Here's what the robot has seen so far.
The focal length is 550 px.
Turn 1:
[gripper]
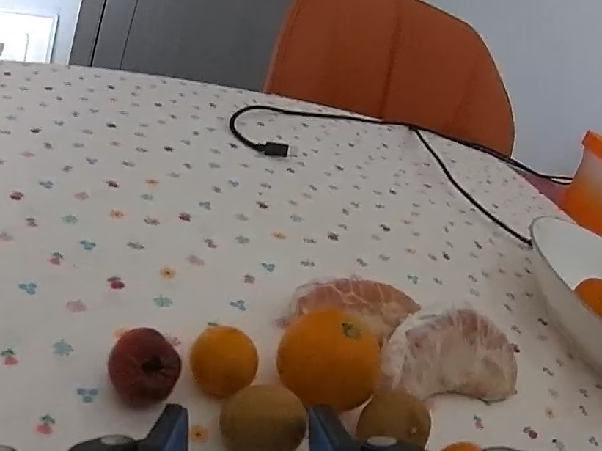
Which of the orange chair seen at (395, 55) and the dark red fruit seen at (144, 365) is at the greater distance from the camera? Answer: the orange chair
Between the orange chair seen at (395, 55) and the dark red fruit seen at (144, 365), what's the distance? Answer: 803 mm
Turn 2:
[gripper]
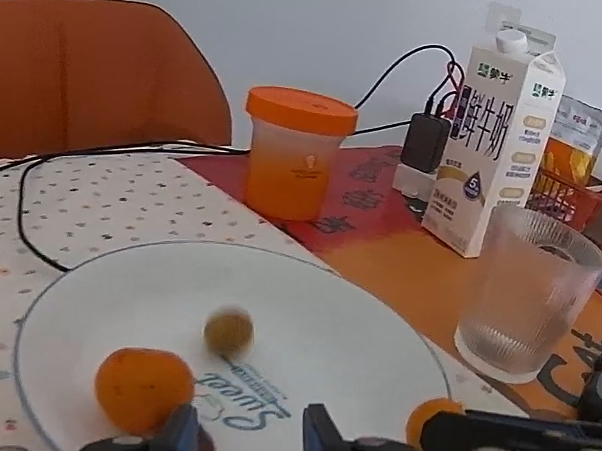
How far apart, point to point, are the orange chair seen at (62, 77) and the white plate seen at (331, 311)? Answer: 595 mm
